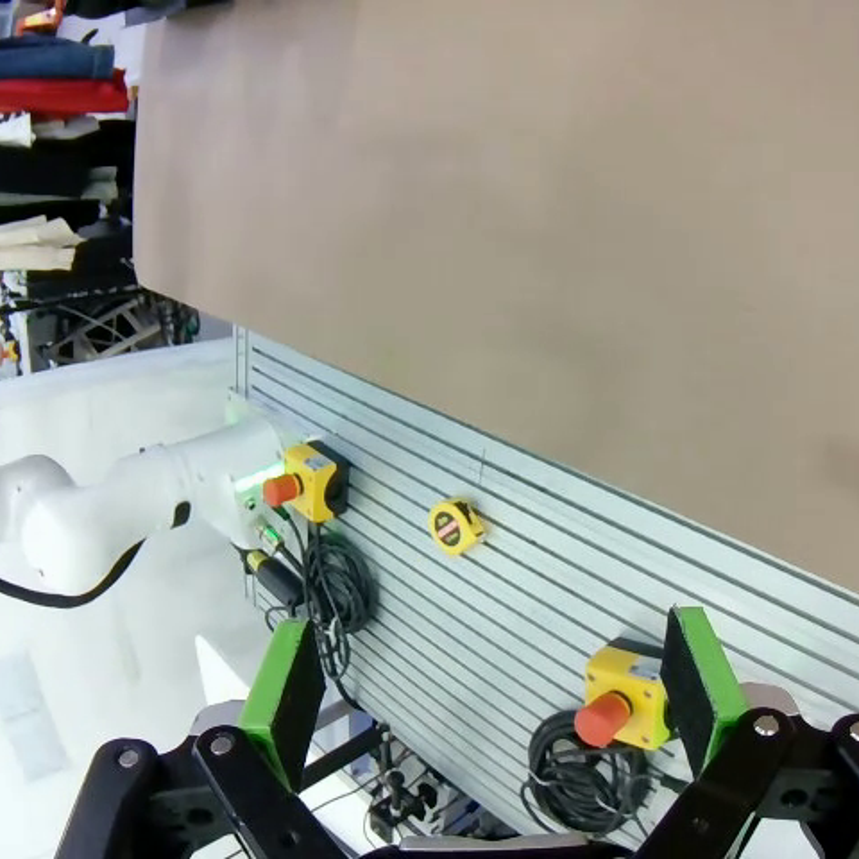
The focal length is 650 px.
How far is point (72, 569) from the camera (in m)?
0.655
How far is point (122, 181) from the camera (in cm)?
150.0
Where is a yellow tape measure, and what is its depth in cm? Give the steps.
Pixel: (455, 523)
Opposite edges: (440, 501), (472, 549)
Apparent size = sqrt((472 - 440)^2 + (549 - 501)^2) = 58 px
Physical size: about 6.1 cm
Depth = focal length * physical size / apparent size = 650 * 6.1 / 58 = 68.4 cm
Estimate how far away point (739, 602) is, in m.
0.502
